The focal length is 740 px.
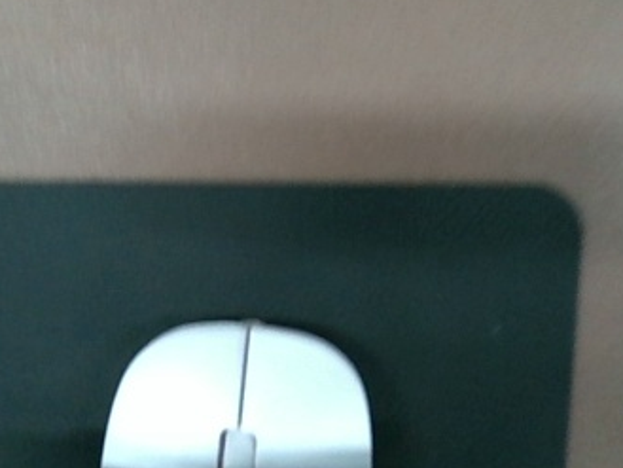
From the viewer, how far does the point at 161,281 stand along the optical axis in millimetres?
165

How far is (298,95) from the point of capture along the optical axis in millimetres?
161

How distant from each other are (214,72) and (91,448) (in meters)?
0.091

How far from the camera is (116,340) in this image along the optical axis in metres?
0.167

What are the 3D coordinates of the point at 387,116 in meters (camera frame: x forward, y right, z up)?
(0.162, 0.017, 0.026)

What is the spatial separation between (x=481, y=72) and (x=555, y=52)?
0.055 ft

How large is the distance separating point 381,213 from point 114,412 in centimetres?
7.3

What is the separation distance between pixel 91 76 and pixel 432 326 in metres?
0.094

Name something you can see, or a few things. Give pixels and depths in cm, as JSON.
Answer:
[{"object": "black mat", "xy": [438, 330], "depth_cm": 16.8}]

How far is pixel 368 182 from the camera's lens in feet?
0.537

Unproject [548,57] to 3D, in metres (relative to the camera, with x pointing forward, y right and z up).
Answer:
(0.162, 0.052, 0.038)

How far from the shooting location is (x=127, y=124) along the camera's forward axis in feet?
0.528

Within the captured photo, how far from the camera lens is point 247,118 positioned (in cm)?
16.2

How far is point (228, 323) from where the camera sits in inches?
6.56

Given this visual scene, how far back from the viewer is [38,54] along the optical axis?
0.520 feet
